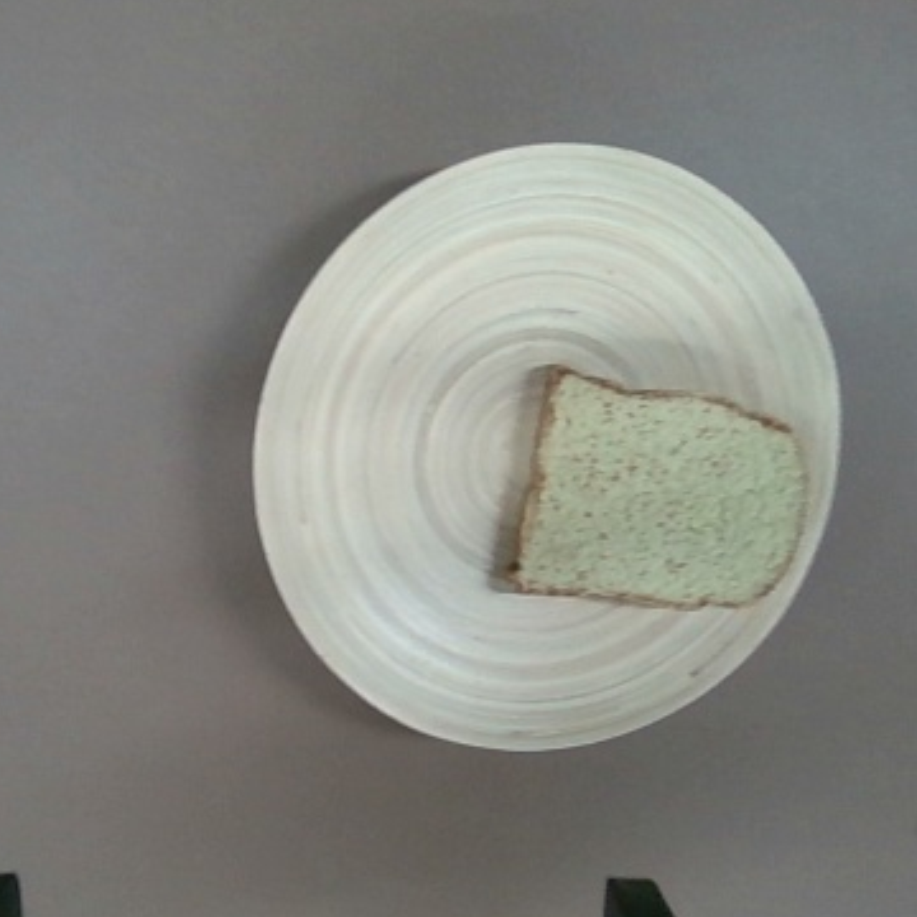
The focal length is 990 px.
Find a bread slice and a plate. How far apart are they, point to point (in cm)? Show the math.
Bread slice: at (668, 495), depth: about 50.7 cm
Plate: at (602, 261), depth: about 48.7 cm
Offset across the image: about 12.1 cm
Depth offset = 50.7 - 48.7 = 2.0 cm
Distance = sqrt(offset across the image^2 + depth offset^2) = sqrt(12.1^2 + 2.0^2) = 12.3 cm
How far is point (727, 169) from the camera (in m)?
0.513
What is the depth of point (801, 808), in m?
0.618
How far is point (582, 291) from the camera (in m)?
0.494
